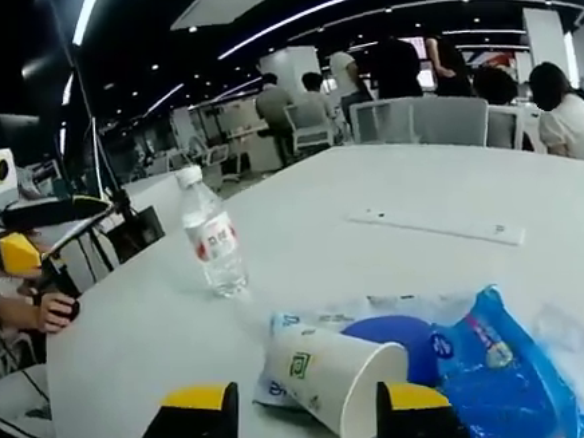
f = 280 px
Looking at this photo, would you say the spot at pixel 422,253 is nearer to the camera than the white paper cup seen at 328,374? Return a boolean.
False
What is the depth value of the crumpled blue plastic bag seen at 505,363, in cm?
Maybe 11.7 centimeters.
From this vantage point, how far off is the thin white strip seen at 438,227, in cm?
Somewhere near 39.8 centimeters.
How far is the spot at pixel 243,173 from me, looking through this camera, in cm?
The camera is 475.5 centimeters from the spot at pixel 243,173.
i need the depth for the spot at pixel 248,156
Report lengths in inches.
That's 187.4 inches.
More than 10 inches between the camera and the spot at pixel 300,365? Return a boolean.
False
